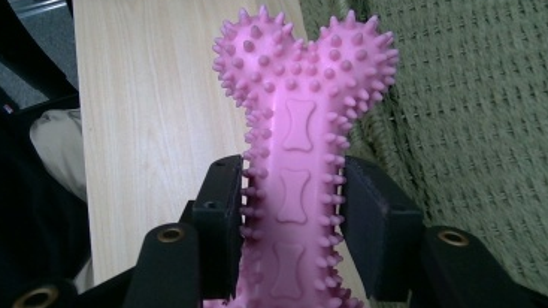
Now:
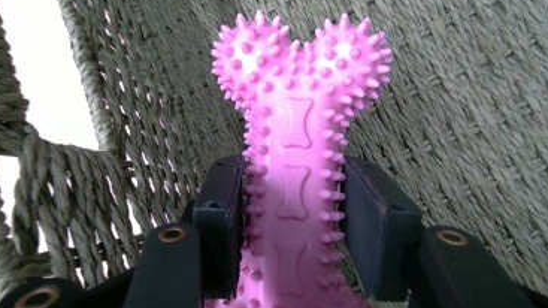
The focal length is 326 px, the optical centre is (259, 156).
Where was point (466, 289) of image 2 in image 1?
on the gripper
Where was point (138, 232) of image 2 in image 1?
hidden
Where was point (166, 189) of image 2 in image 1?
hidden
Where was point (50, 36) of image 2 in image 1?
hidden
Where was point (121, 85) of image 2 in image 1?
hidden
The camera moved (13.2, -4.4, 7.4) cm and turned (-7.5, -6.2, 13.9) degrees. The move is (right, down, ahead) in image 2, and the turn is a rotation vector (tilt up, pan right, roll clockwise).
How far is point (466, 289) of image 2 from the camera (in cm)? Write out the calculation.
Match in image 1: it moves with the camera, so can't triangulate
Estimated depth ≈ 5.0 cm
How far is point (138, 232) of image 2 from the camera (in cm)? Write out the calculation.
Match in image 1: hidden, so can't triangulate
Estimated depth ≈ 9.9 cm
